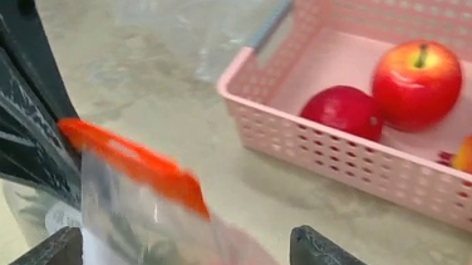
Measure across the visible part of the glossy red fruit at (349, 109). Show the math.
Real size ~ 6.2 cm
Opposite edges: (313, 97), (382, 121)
Size in the image = sqrt((382 - 313)**2 + (121 - 97)**2) = 73 px
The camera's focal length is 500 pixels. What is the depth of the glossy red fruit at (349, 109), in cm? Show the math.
Distance from the camera = focal length * real size / size in the image = 500 * 6.2 / 73 = 42.5 cm
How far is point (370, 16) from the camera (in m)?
0.531
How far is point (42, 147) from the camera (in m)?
0.187
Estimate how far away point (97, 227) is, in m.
0.175
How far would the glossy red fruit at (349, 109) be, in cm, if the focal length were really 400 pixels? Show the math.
Distance from the camera = focal length * real size / size in the image = 400 * 6.2 / 73 = 34.0 cm
